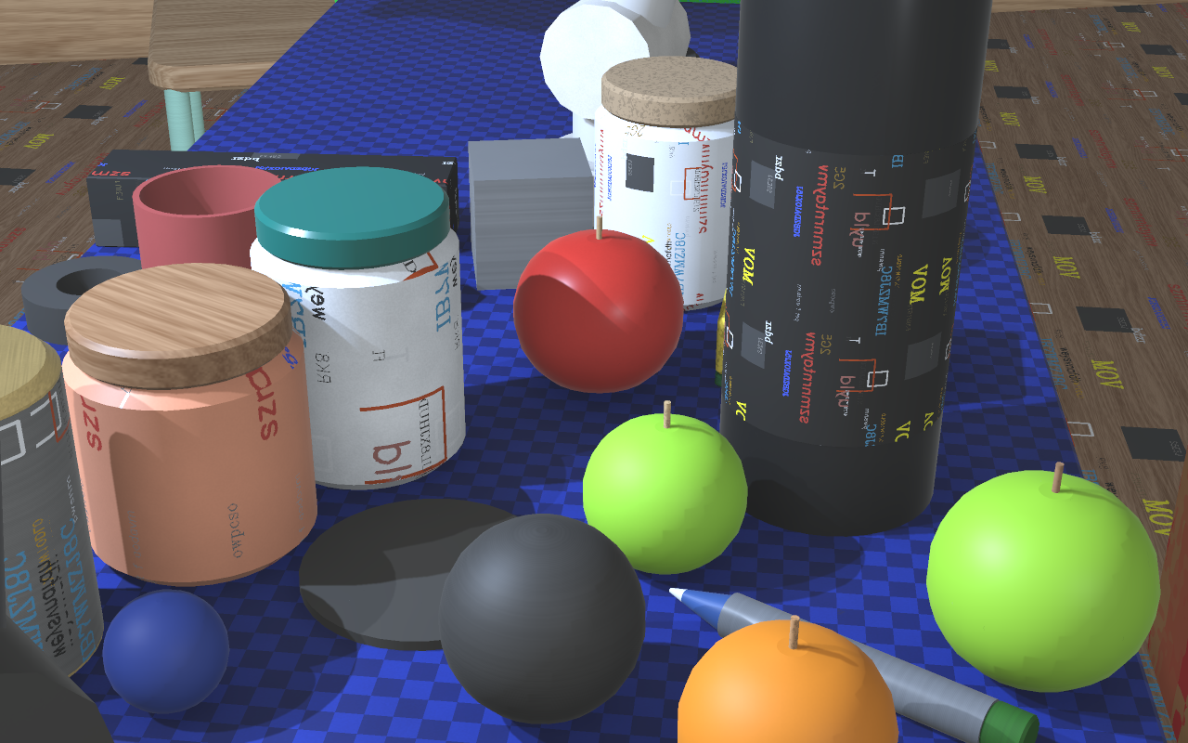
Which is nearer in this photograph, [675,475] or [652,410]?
[675,475]

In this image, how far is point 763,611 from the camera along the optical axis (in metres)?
0.548

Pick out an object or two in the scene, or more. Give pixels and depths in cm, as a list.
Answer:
- jar (370,318): 60.8 cm
- coaster (391,569): 59.1 cm

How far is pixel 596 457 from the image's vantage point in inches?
23.01

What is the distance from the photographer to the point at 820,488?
611 mm

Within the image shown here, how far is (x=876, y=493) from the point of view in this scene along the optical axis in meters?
0.613

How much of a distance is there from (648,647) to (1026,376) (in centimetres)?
27.5

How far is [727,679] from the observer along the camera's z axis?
45.5 cm

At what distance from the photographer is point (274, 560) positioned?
592mm

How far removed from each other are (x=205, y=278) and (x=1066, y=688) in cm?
33.7

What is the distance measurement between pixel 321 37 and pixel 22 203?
1.614 meters

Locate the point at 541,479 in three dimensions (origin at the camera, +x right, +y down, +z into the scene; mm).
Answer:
(-21, 44, 656)

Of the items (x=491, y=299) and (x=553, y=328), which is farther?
(x=491, y=299)

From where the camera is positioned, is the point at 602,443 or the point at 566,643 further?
the point at 602,443

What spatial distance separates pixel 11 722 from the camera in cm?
30.2

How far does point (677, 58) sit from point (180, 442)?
1.193ft

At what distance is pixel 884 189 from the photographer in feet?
1.818

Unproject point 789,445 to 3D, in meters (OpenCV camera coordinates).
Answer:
(0.074, 0.028, 0.607)
